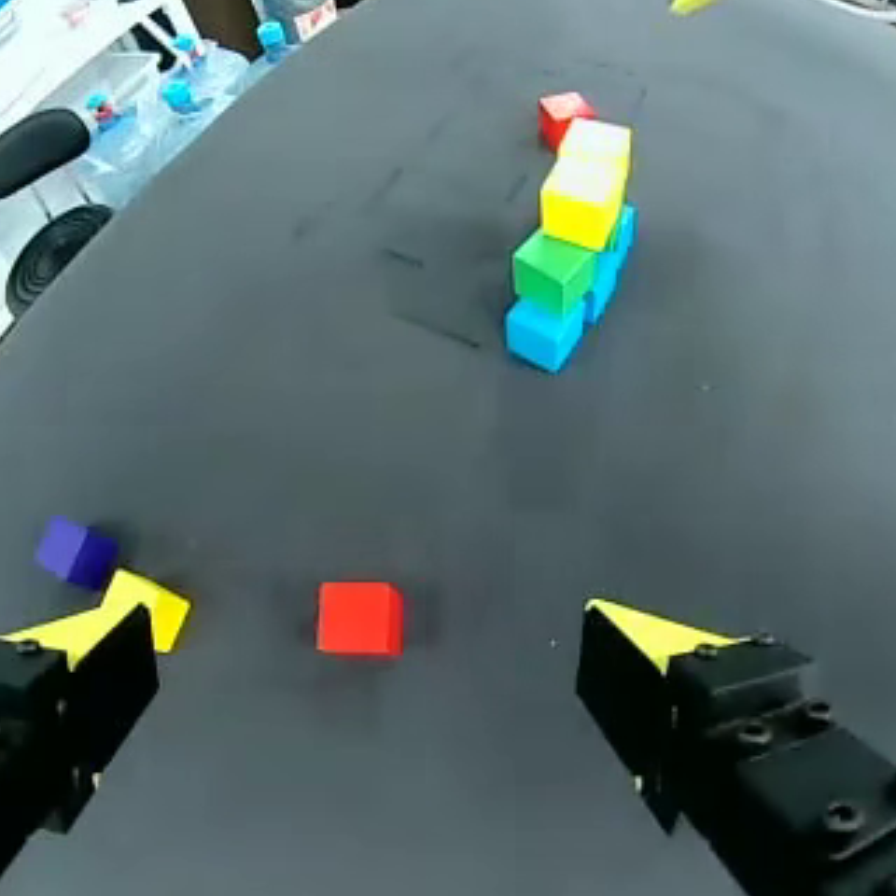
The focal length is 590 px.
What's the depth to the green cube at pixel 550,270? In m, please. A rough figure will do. 0.26 m
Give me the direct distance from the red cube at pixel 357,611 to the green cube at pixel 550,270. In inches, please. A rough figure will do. 7 in
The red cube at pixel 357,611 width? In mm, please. 34 mm
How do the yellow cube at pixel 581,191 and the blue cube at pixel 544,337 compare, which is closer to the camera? The yellow cube
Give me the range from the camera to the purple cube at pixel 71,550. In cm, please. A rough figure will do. 28 cm
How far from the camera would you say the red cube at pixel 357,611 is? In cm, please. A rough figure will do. 23 cm
